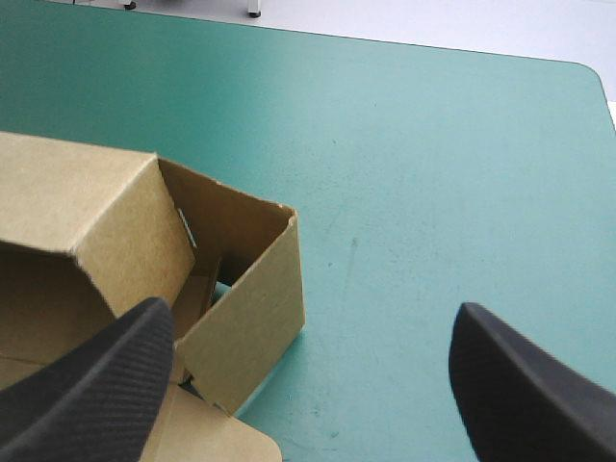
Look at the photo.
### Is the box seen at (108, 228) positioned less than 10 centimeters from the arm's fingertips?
No.

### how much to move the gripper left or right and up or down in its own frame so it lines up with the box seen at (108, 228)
Left 12.9 centimeters; down 4.7 centimeters.

